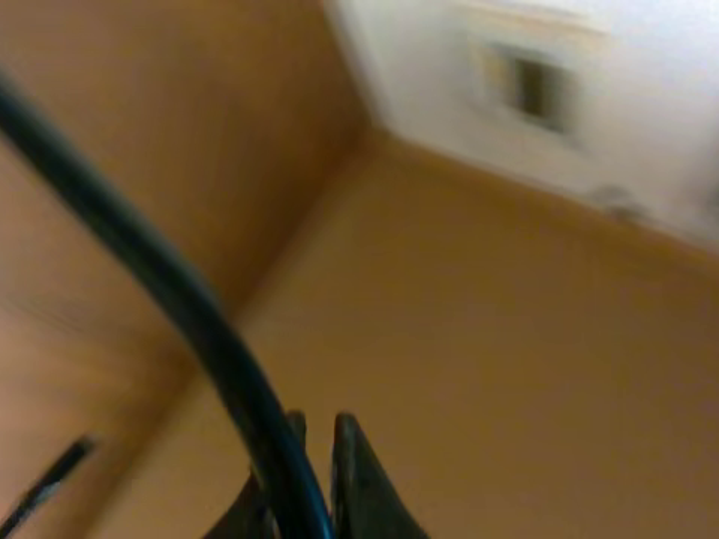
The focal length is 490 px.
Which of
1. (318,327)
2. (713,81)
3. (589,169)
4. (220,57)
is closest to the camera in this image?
(713,81)

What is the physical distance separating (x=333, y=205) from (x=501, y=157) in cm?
21.8

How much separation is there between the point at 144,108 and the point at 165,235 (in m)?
0.127

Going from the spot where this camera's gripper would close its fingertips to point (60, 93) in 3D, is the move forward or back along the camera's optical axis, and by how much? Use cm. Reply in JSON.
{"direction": "forward", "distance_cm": 23.5}

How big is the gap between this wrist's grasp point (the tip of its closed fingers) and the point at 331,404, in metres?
0.478

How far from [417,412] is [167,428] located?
1.032ft

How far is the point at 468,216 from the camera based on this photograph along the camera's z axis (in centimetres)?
59.7

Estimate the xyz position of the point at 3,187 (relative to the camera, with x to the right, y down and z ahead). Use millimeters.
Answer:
(-255, -59, 326)

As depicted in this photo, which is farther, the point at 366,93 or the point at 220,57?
the point at 366,93

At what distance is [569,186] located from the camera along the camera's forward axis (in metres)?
0.558

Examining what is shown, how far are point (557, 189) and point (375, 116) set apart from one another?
25.0 cm

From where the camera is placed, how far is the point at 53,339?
0.412 m

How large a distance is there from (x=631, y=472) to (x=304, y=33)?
52.2cm

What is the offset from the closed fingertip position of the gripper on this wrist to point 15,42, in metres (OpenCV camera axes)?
(-0.214, -0.182, 0.200)

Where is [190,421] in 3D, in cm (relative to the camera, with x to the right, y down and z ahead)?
(-21.2, 19.1, 59.4)

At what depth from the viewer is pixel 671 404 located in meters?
0.470

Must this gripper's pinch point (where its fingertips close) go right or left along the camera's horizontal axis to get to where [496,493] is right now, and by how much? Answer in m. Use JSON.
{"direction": "right", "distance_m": 0.139}

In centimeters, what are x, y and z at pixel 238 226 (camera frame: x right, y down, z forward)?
(-13.7, -4.8, 54.2)

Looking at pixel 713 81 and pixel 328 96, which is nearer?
pixel 713 81

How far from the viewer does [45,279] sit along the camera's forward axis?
14.99 inches

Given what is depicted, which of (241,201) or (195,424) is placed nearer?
(241,201)

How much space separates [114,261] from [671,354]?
53.1 centimetres

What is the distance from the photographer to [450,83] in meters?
0.509

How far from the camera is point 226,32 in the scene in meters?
0.418

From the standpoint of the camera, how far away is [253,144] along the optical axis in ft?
1.658

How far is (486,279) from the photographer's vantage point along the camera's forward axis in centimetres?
56.2

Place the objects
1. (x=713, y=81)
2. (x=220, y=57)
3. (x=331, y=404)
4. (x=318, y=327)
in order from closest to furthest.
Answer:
(x=713, y=81)
(x=220, y=57)
(x=331, y=404)
(x=318, y=327)
